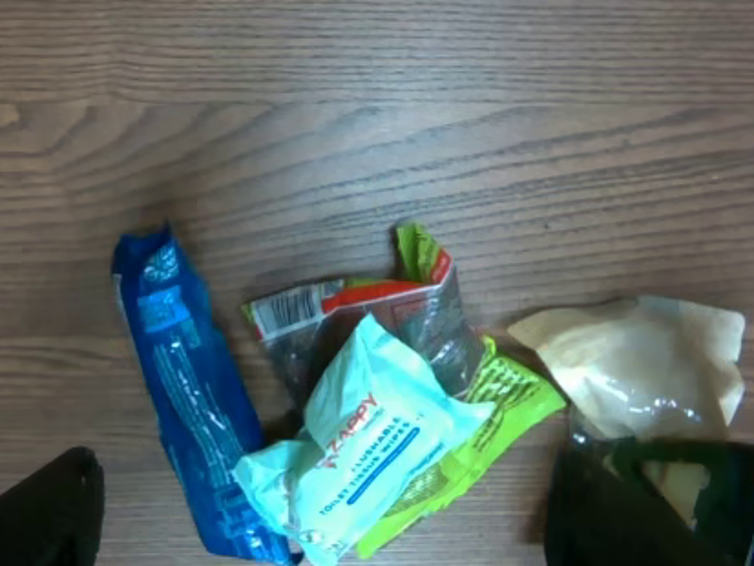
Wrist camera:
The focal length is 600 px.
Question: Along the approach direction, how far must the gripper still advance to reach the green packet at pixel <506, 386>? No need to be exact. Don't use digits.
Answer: twenty centimetres

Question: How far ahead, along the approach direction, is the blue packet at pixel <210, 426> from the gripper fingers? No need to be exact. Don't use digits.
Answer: sixteen centimetres

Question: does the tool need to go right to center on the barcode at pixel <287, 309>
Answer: no

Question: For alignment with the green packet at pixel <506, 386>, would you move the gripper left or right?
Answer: right

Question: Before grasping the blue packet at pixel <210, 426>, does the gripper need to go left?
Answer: yes

